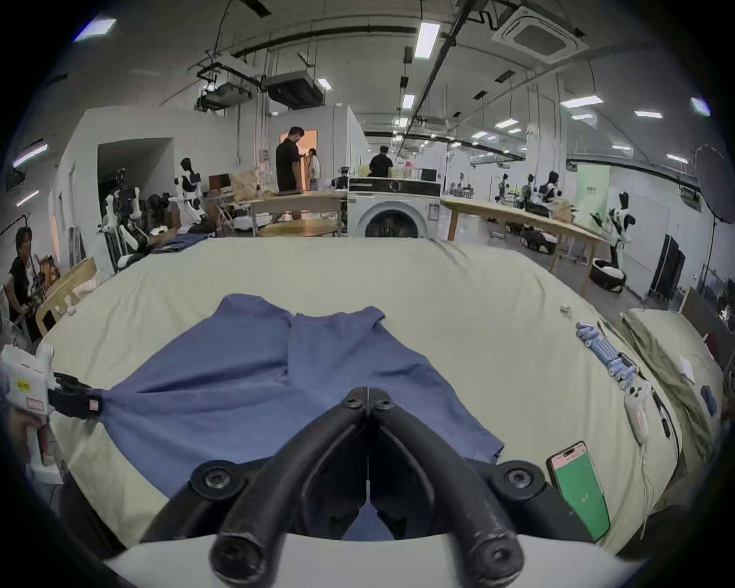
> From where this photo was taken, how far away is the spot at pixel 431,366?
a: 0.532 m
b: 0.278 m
b
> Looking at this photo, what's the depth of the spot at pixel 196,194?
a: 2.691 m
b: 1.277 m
a
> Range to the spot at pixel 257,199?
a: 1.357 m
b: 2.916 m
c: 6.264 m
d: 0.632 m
a
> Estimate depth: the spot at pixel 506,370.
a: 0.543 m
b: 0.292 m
b
